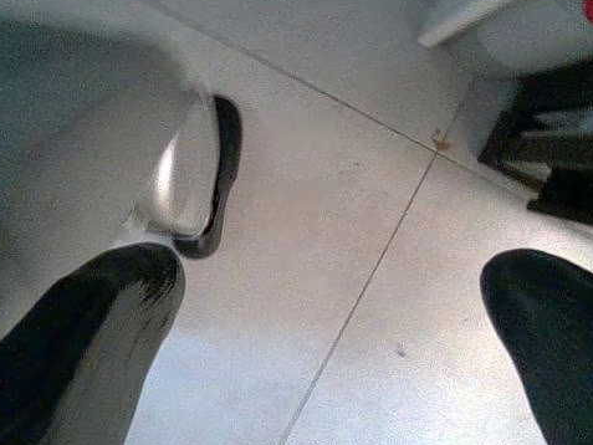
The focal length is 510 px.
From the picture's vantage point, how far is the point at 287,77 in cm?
58.4

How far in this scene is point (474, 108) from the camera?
60.9 centimetres

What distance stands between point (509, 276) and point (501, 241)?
0.598 m

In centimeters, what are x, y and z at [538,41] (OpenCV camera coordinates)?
(21.0, -15.6, 42.3)

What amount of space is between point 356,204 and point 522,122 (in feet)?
0.691

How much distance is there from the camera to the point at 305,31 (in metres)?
0.575

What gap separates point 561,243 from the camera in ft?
2.152

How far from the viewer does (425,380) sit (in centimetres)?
67.6

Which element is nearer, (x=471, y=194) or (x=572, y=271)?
(x=572, y=271)

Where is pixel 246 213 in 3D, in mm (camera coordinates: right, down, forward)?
(-61, -11, 612)

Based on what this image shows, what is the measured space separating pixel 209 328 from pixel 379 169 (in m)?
0.294

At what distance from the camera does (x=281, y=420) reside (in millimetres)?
671

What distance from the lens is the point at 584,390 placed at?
73 millimetres

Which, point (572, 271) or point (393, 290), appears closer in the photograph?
point (572, 271)

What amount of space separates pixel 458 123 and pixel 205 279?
0.369 m

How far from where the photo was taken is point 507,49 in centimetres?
47.7

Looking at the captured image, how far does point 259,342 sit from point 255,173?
0.714ft

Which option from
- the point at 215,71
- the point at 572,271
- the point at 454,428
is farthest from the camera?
the point at 454,428

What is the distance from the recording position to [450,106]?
24.00 inches

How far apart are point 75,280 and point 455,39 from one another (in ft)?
1.819

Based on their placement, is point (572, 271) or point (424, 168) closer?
point (572, 271)

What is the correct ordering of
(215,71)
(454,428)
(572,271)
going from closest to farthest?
(572,271)
(215,71)
(454,428)

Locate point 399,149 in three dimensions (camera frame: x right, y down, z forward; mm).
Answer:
(127, -89, 612)
